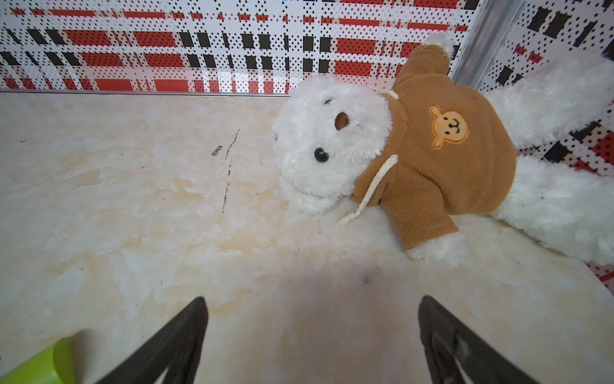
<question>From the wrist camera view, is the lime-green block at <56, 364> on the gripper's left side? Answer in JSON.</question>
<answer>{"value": true}</answer>
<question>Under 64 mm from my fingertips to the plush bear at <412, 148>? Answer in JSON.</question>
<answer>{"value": false}</answer>
